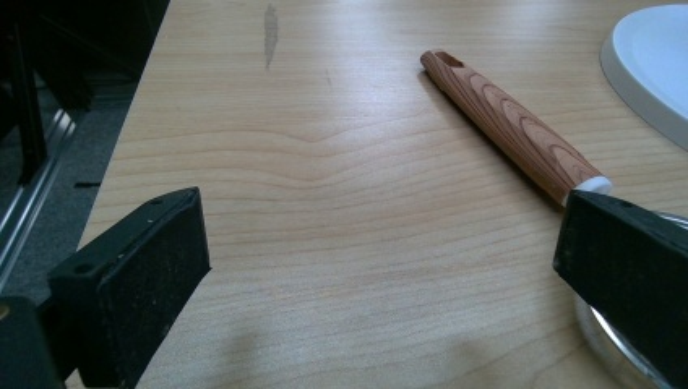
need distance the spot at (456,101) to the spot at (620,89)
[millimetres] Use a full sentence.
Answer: As the crow flies, the spot at (456,101) to the spot at (620,89) is 104 millimetres.
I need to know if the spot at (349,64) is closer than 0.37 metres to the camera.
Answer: Yes.
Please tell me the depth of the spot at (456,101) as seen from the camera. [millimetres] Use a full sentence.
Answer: Relative to the camera, the spot at (456,101) sits at a depth of 184 millimetres.
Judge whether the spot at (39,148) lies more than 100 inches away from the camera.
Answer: No.
